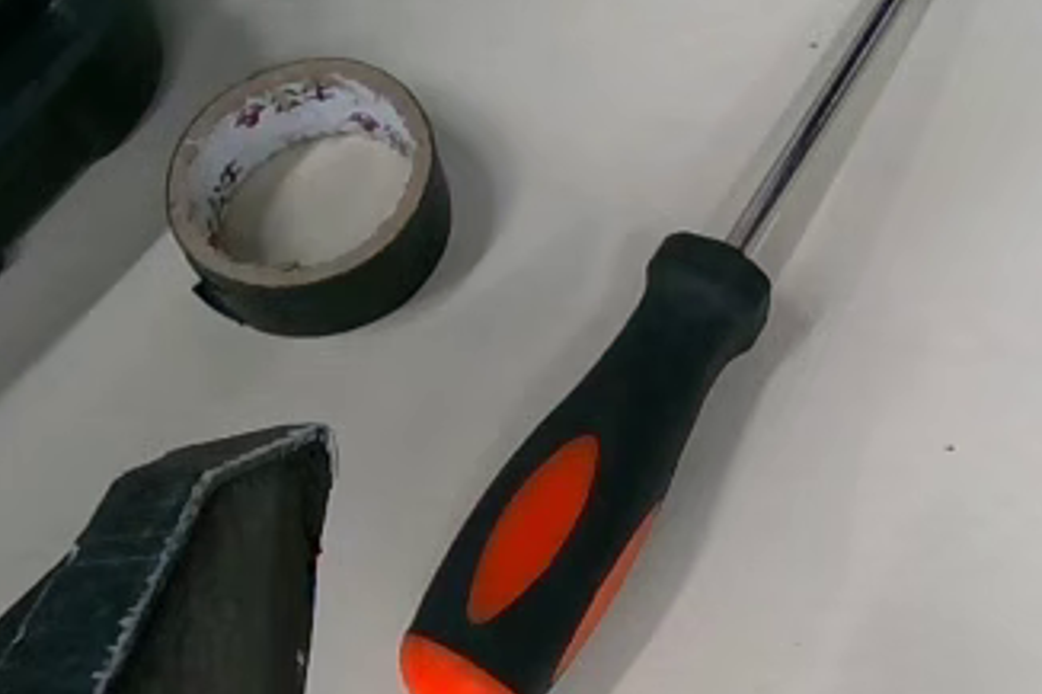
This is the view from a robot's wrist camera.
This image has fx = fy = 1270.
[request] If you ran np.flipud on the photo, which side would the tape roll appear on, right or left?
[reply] left
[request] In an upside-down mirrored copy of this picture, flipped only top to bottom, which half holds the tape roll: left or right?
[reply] left
